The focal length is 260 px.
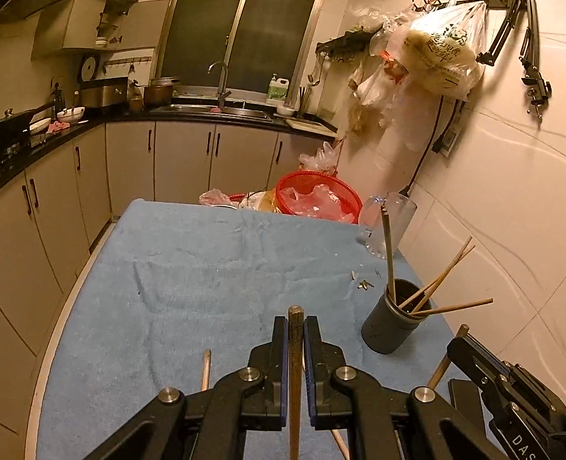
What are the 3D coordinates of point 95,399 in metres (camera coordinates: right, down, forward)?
(-0.229, 0.191, 0.193)

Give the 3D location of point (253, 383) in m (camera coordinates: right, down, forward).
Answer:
(-0.010, 0.048, 0.070)

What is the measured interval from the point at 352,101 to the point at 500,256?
3.406ft

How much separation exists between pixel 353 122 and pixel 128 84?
4.743 ft

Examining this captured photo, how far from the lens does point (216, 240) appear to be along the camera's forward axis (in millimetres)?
509

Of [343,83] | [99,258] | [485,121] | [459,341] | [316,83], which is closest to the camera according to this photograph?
[459,341]

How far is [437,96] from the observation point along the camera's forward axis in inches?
23.93

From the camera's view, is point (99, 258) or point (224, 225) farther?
point (224, 225)

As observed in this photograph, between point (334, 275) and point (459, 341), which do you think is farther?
point (334, 275)

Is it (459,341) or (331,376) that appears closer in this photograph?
(331,376)

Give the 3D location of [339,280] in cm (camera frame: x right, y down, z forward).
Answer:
(11.1, 9.8, 48.9)

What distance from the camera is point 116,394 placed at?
211 mm

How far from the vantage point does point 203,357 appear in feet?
0.96

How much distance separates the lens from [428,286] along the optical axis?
0.34 metres

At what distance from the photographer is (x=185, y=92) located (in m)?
1.73

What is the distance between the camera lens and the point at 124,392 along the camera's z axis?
21.7 cm

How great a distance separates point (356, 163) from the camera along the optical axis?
118.9cm

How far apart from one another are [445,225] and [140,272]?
73.5 cm

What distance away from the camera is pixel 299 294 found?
43.3cm

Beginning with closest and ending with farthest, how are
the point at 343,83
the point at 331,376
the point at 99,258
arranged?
the point at 331,376
the point at 99,258
the point at 343,83

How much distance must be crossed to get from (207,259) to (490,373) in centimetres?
44.4

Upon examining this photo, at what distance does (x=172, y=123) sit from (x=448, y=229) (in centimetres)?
143.2

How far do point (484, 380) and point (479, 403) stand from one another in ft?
1.10
